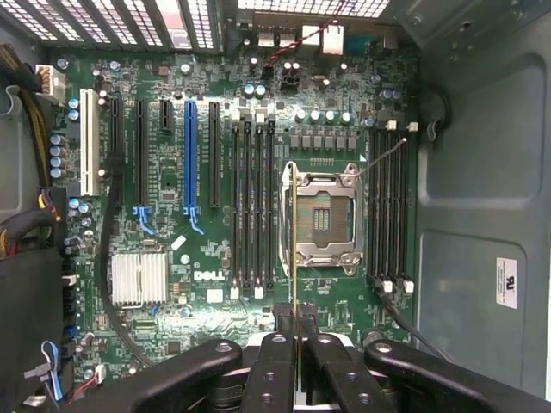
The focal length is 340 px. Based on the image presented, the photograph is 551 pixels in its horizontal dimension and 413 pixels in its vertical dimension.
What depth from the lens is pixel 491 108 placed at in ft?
0.76

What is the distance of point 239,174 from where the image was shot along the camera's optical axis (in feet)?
0.98

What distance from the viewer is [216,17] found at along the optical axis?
0.23m

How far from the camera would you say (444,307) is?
0.28 meters

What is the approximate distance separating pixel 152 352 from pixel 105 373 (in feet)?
0.15

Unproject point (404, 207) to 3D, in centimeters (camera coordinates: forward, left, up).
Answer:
(31.5, -12.1, 0.3)

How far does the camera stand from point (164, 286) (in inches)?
11.38

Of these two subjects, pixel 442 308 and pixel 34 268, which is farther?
pixel 442 308

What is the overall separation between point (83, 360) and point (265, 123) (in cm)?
25.9

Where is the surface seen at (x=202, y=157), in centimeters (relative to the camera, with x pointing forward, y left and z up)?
(29.6, 6.3, 4.6)

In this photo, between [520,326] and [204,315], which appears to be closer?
[520,326]

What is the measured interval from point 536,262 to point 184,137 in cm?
26.4

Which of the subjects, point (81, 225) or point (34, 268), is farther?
point (81, 225)

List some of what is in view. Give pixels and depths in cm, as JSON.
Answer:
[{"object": "motherboard", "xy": [216, 257], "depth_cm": 30.0}]

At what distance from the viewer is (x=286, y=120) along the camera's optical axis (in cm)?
30.3

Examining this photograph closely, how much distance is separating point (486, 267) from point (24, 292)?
0.31 m

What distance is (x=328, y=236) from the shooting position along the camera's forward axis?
1.010 ft

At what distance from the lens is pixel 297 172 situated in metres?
0.30
